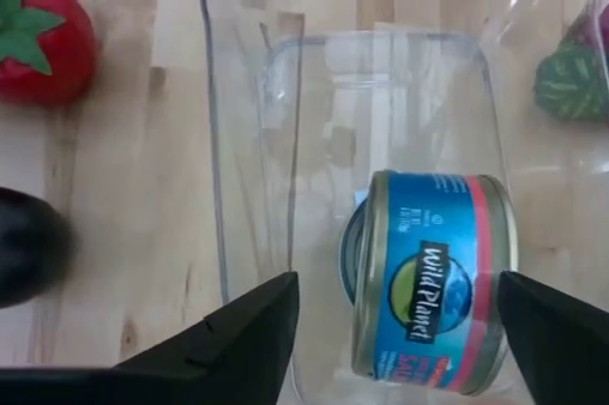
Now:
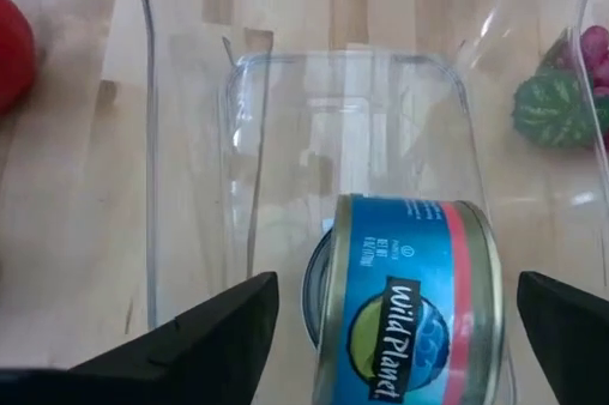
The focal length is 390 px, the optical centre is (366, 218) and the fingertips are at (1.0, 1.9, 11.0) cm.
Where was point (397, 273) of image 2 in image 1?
[429, 238]
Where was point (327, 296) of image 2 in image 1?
[368, 258]
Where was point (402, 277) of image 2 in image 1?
[433, 241]
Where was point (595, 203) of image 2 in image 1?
out of view
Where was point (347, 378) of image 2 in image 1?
[387, 322]
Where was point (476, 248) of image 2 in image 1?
[496, 216]
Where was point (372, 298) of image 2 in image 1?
[408, 259]
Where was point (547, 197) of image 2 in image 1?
[566, 166]
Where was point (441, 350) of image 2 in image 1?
[465, 301]
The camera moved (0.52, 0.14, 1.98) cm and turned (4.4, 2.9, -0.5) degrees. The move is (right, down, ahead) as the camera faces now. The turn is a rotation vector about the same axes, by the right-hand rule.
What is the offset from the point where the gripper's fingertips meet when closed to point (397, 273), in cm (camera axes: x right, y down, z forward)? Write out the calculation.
Match in image 1: (429, 238)
Lens distortion: small
Without the rotation = (429, 238) rotated by (-4.4, -2.9, 0.5) degrees = (409, 268)
Shift in x = 409 - 397 = 12 px
Pixels from centre = 409 - 366 = 43 px
Depth = (focal length * move right - pixels from centre * move ahead) / shift = (390 * 0.52 - 43 * 1.98) / 12 = (202.8 - 85.14) / 12 = 117.66 / 12 = 9.8 cm
Right of the camera = (x - centre x) * depth / focal length = (397 - 366) * 9.8 / 390 = 0.8 cm
Down from the camera = (y - centre y) * depth / focal length = (273 - 218) * 9.8 / 390 = 1.4 cm
From the fingertips = (right, down, depth) - fingertips = (0.8, 1.4, 9.8) - (1.0, 1.9, 11.0) = (-0.2, -0.5, -1.2) cm
Would the fingertips close on that exact spot? yes
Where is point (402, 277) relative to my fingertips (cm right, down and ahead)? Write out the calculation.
Match in image 1: (433, 241)
Lens distortion: small
Without the rotation = (433, 241) rotated by (-4.4, -2.9, 0.5) degrees = (413, 271)
Shift in x = 413 - 402 = 11 px
Pixels from centre = 413 - 366 = 47 px
Depth = (focal length * move right - pixels from centre * move ahead) / shift = (390 * 0.52 - 47 * 1.98) / 11 = (202.8 - 93.06) / 11 = 109.74 / 11 = 10.0 cm
Right of the camera = (x - centre x) * depth / focal length = (402 - 366) * 10.0 / 390 = 0.9 cm
Down from the camera = (y - centre y) * depth / focal length = (277 - 218) * 10.0 / 390 = 1.5 cm
From the fingertips = (right, down, depth) - fingertips = (0.9, 1.5, 10.0) - (1.0, 1.9, 11.0) = (-0.1, -0.4, -1.0) cm
Would the fingertips close on that exact spot? yes
